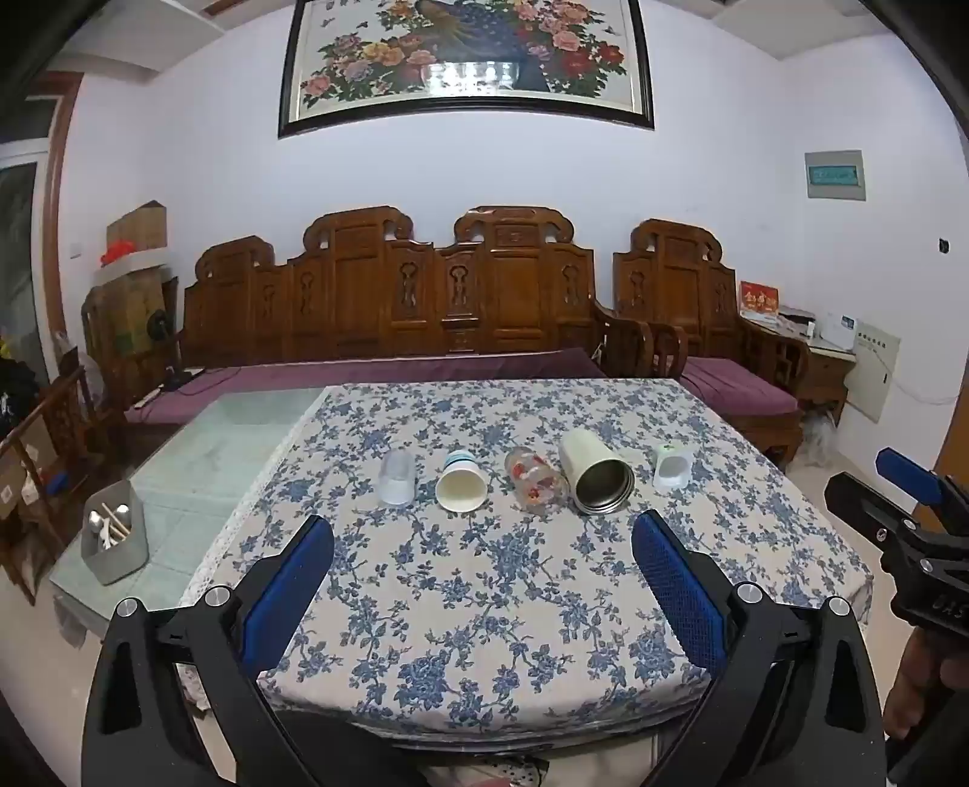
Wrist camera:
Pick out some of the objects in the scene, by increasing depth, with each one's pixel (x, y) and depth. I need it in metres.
1. blue floral tablecloth: [446, 614], 0.361 m
2. white paper cup: [462, 486], 0.511 m
3. clear plastic cup: [395, 486], 0.521 m
4. white paper cup: [600, 481], 0.534 m
5. clear plastic cup: [538, 486], 0.539 m
6. wooden sofa: [673, 278], 1.536 m
7. wooden sofa: [513, 295], 1.556 m

